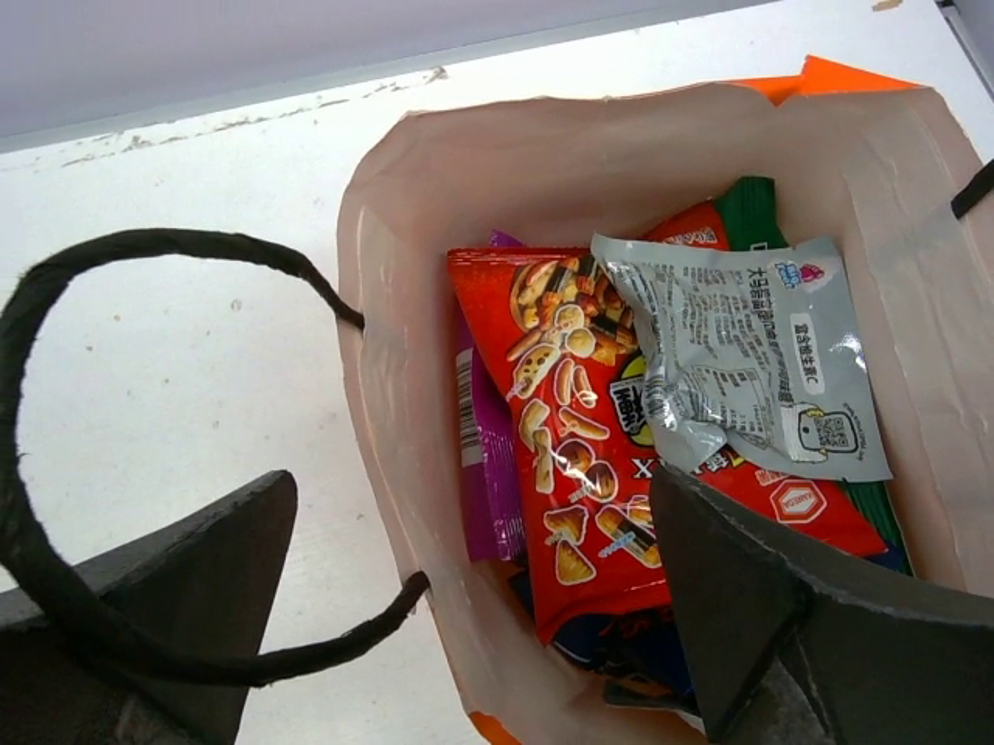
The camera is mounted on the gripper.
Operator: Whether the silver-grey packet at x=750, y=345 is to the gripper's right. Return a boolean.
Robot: true
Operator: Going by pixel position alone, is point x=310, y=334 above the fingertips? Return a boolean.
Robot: True.
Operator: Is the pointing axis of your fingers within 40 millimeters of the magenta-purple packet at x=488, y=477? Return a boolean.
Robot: false
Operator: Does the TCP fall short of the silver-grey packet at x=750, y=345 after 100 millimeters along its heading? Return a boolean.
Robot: false
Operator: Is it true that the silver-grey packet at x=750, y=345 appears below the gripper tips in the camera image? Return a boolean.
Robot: False.
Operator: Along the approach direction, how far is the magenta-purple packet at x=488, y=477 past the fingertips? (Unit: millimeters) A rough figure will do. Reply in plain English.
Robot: 34 millimeters along the approach axis.
